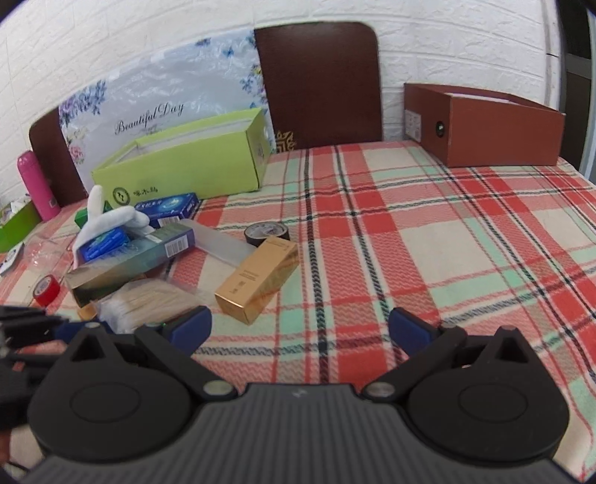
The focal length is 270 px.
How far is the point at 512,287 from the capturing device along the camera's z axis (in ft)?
0.62

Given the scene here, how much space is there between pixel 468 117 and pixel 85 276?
49.0cm

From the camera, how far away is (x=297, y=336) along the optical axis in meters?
0.20

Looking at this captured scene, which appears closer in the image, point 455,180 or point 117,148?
point 455,180

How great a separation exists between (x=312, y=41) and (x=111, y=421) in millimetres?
520

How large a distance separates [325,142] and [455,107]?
25.5 centimetres

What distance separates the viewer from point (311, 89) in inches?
17.29

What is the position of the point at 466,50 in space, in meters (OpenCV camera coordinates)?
(0.345, -0.391, 0.390)

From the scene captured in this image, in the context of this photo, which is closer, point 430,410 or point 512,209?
point 430,410

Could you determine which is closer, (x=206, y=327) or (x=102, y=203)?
(x=206, y=327)

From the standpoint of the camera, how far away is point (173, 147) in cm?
33.2

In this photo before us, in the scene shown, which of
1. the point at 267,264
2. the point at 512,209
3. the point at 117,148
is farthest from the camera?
the point at 117,148

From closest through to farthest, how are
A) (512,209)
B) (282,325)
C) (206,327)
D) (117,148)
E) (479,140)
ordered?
(206,327) → (282,325) → (512,209) → (479,140) → (117,148)

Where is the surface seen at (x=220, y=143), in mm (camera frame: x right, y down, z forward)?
(-100, -125, 332)

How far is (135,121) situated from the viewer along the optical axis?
44.8 cm

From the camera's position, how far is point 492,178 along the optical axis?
331mm

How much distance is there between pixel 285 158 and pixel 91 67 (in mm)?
489

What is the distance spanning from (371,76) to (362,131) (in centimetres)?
10.8

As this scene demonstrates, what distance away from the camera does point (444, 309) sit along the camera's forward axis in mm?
191

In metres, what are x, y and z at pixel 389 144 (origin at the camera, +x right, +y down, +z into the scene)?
(0.160, -0.170, 0.450)

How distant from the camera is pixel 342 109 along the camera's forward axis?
0.46 meters

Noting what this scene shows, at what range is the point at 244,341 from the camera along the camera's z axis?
0.20 metres

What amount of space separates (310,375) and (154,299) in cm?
13.6
